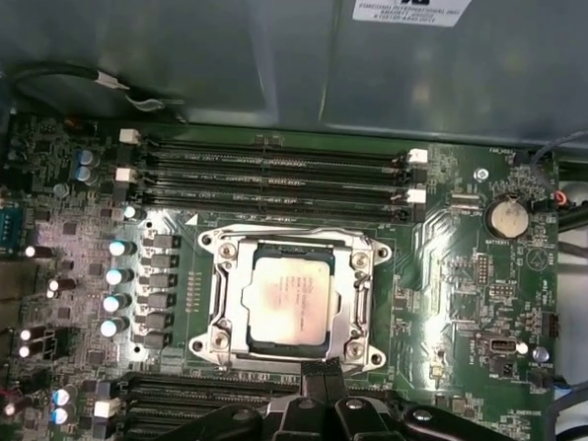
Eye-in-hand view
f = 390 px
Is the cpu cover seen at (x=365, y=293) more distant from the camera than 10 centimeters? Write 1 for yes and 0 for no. 1
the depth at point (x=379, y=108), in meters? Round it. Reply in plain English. From the lens, point (x=379, y=108) is about 0.18 meters away.
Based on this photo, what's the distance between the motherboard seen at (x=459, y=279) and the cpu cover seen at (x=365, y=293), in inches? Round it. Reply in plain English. The distance of the motherboard seen at (x=459, y=279) from the cpu cover seen at (x=365, y=293) is about 2 inches.
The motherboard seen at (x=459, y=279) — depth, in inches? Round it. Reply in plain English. The camera is separated from the motherboard seen at (x=459, y=279) by 8 inches.
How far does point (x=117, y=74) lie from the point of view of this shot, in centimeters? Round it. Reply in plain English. From where the picture was taken, point (x=117, y=74) is about 17 centimeters away.
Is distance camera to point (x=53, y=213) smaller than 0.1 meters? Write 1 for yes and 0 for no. 0
